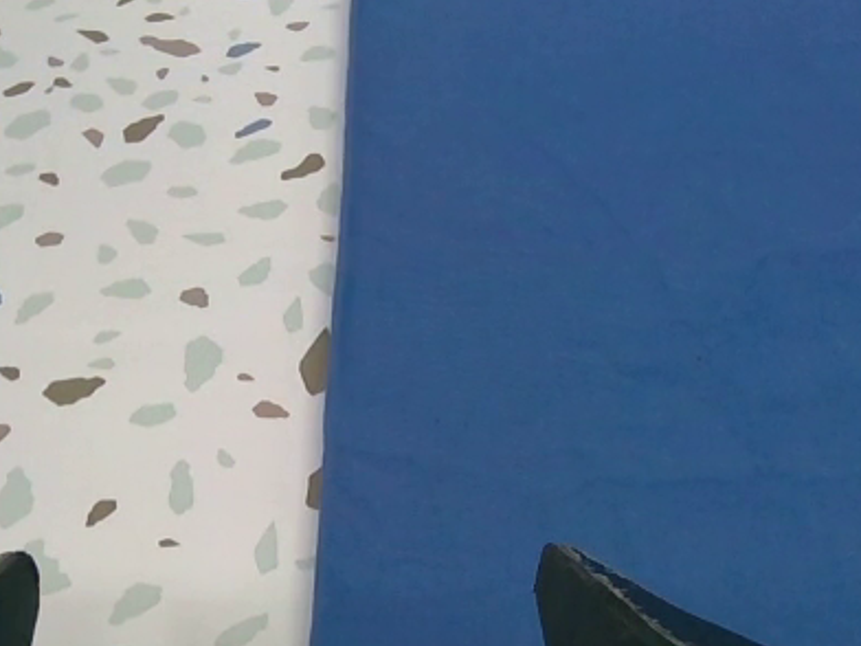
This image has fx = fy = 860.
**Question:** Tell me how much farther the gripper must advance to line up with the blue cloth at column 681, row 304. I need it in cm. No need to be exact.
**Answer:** Around 13 cm forward.

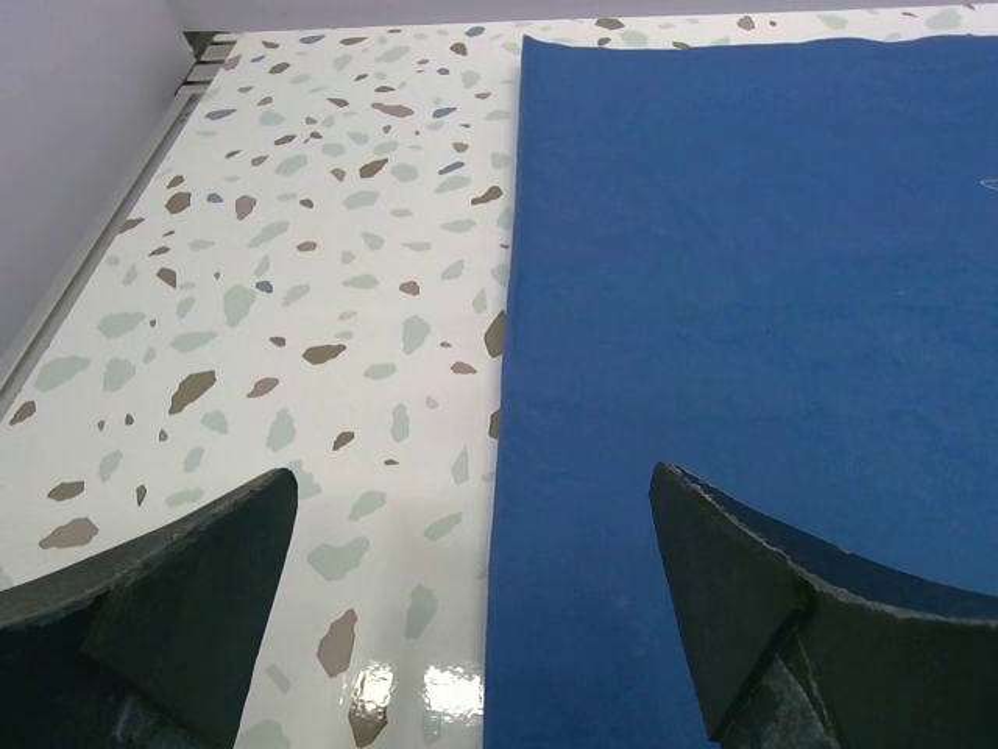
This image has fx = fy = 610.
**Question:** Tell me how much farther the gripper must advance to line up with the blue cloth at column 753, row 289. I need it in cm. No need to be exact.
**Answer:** Around 13 cm forward.

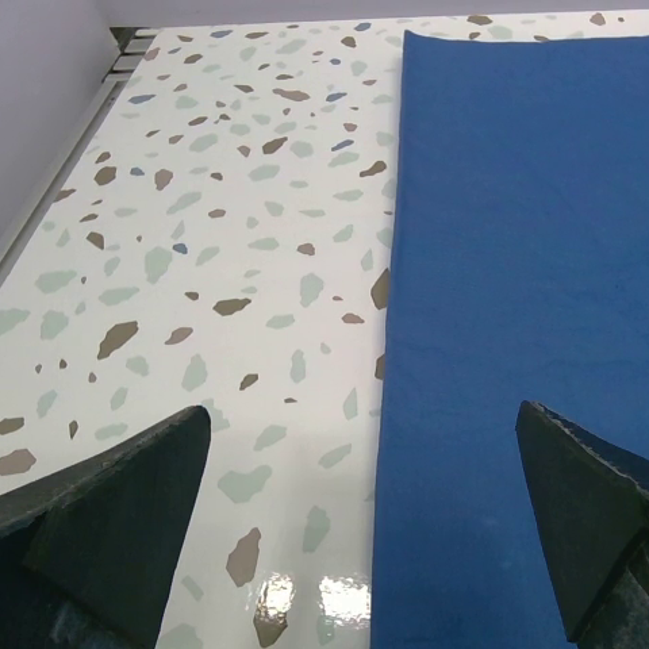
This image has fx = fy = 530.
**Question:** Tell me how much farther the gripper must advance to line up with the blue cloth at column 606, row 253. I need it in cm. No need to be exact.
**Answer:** Around 13 cm forward.

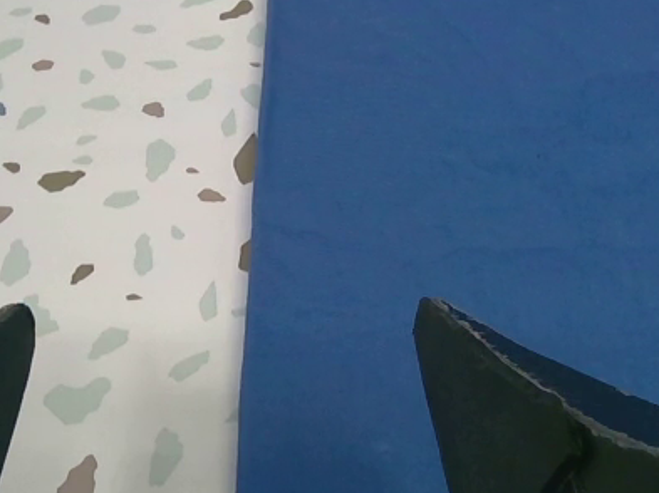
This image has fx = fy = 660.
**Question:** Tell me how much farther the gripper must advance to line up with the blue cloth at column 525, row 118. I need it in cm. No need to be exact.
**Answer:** Around 13 cm forward.

